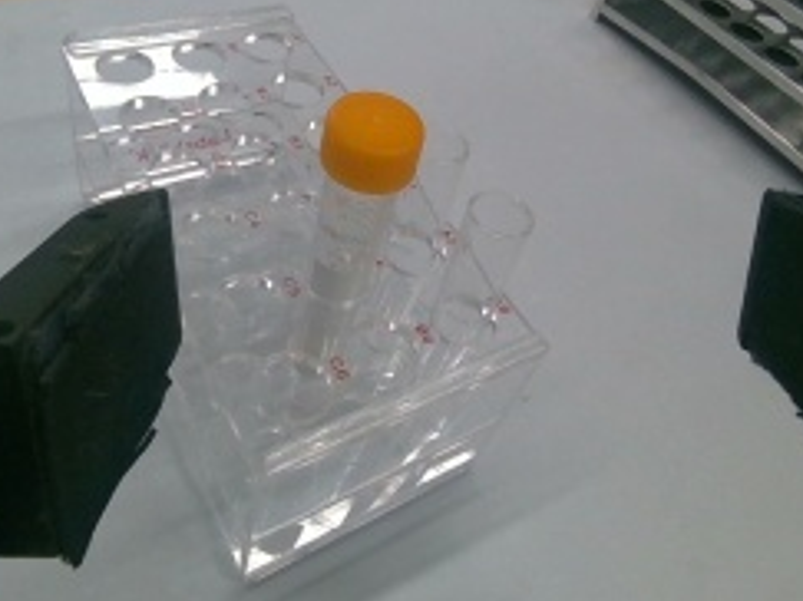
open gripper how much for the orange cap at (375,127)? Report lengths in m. 0.019m
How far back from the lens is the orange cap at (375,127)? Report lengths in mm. 145mm
